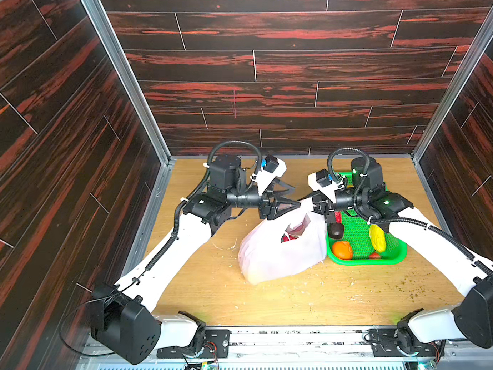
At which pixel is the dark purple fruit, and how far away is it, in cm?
(335, 231), 92.5 cm
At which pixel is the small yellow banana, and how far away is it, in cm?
(378, 242), 89.7 cm
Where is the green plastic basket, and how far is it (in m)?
(362, 242), 0.940 m
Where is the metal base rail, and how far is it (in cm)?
(251, 351), 74.0 cm
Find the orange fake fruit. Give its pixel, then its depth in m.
(342, 250), 0.867 m
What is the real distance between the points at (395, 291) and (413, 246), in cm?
39.8
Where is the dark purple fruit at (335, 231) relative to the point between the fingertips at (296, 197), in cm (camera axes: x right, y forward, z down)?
15.5, 25.3, 13.4
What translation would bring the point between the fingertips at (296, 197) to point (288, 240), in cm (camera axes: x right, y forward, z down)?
-2.2, 1.1, 11.4
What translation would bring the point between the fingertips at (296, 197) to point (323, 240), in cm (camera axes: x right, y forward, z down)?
8.2, 7.7, 12.9
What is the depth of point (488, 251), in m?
0.833
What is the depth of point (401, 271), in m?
0.887
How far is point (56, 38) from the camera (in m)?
0.656
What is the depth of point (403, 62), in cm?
90.0
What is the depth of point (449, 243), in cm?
47.9
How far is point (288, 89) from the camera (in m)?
0.974
